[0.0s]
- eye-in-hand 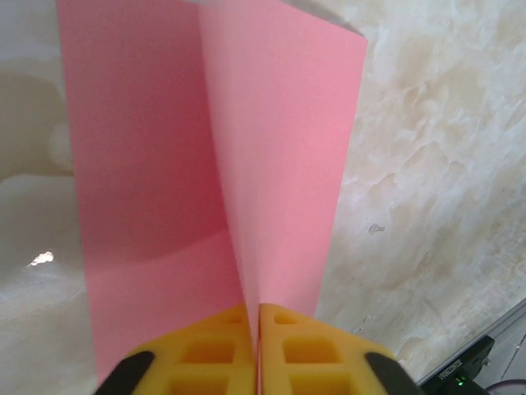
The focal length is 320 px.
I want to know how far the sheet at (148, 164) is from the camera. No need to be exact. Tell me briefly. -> Somewhere near 9 centimetres.
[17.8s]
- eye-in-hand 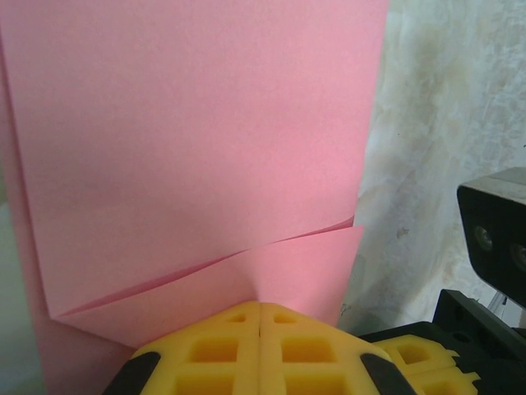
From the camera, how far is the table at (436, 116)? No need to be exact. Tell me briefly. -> Around 16 centimetres.
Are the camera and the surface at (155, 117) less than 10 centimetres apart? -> yes
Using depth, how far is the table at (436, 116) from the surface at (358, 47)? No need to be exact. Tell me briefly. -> 8 centimetres
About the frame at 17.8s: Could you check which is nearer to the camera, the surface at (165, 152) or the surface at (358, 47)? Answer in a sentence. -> The closer one is the surface at (165, 152).
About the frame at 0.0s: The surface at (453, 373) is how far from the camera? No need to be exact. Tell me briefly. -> Around 35 centimetres.
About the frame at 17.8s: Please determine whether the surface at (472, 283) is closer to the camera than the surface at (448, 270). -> no
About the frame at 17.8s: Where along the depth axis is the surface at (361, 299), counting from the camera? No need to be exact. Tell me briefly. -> Approximately 14 centimetres.
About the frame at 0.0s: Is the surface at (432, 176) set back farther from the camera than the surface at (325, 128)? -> yes
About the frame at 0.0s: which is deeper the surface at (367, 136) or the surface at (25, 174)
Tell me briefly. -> The surface at (367, 136), I'd say.
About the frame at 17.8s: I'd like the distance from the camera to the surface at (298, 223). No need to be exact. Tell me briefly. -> Around 10 centimetres.
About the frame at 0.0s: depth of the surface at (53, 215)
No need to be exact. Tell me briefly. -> Close to 8 centimetres.
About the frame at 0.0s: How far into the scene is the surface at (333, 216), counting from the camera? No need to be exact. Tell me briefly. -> Looks like 15 centimetres.
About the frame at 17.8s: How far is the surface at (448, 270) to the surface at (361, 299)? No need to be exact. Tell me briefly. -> Roughly 14 centimetres.
